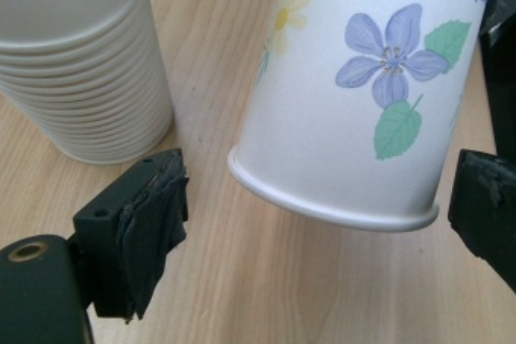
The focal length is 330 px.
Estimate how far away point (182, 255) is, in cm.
17.6
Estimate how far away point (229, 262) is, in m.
0.178
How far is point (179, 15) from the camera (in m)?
0.241
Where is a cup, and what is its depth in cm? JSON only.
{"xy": [366, 94], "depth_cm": 7.7}
